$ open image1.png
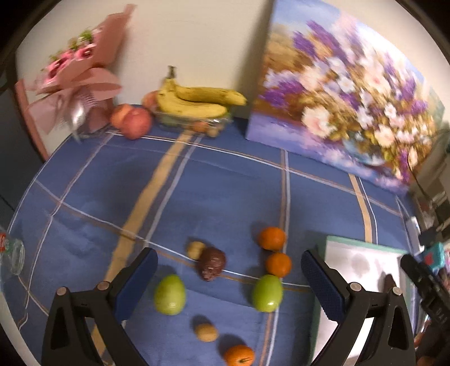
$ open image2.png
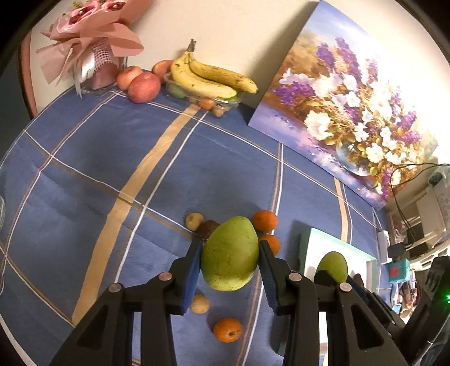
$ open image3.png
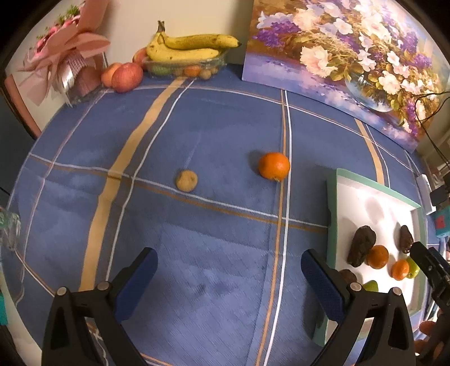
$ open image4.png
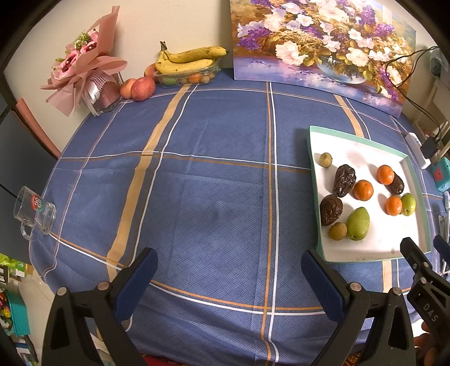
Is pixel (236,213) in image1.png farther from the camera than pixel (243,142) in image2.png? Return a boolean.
false
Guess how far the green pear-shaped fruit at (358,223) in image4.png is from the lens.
18.1cm
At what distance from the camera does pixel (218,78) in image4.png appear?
41.3cm
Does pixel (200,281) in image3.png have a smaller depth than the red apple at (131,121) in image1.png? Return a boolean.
true
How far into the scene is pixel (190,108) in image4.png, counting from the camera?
34.8cm
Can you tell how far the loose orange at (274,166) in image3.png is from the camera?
19.2cm
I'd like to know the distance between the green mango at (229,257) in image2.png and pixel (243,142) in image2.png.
30.1cm
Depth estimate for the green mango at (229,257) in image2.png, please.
9.6cm
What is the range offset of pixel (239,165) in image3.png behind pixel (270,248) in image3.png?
3.9cm
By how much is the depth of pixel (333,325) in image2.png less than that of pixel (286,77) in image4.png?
31.9cm
